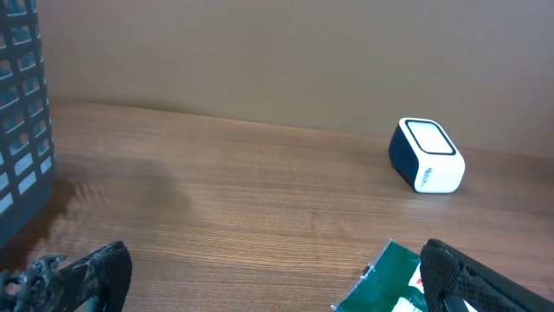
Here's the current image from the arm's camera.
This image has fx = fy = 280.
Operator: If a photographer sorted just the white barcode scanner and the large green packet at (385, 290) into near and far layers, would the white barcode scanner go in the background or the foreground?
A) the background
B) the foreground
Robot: A
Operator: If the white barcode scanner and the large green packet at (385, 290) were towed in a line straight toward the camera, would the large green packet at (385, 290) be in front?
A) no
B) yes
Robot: B
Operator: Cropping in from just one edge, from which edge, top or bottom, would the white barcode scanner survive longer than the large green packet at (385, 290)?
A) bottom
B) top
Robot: A
